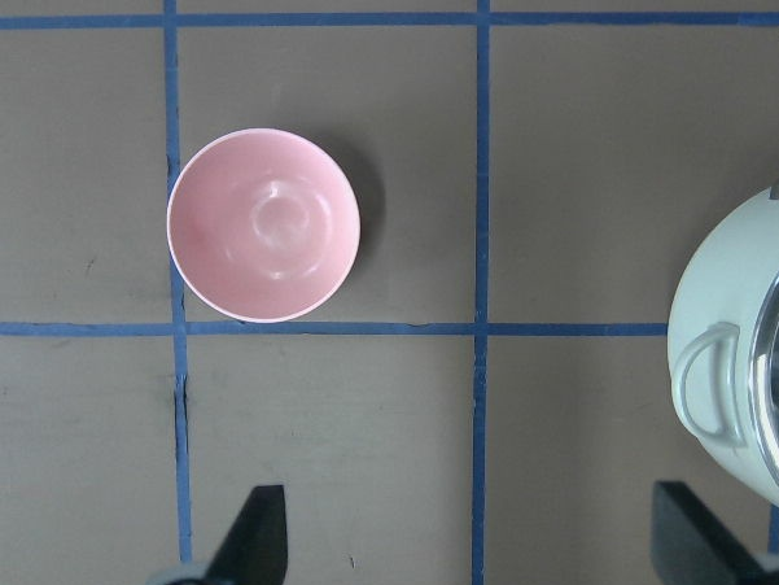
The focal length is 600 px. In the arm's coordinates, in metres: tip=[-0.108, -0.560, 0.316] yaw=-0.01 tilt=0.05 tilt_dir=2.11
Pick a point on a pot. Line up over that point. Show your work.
Pot: pixel (749, 309)
Spot straight below the gripper: (444, 329)
Gap right in the picture: about 0.174 m
Gap up in the picture: about 0.028 m
Picture right, in the arm's axes = (cos(yaw), sin(yaw)) = (cos(-0.01), sin(-0.01)) = (1.000, -0.010)
Picture up, in the arm's axes = (-sin(yaw), cos(yaw)) = (0.010, 1.000)
Move = gap right * picture right + gap up * picture up = 0.174 * (1.000, -0.010) + 0.028 * (0.010, 1.000) = (0.174, 0.026) m
Goal = tip + move = (-0.108, -0.560) + (0.174, 0.026) = (0.066, -0.534) m
Distance to move = sqrt(0.174^2 + 0.026^2) = 0.176 m
Lined up to begin with (within 0.02 m)? 0.176 >= 0.02, so no
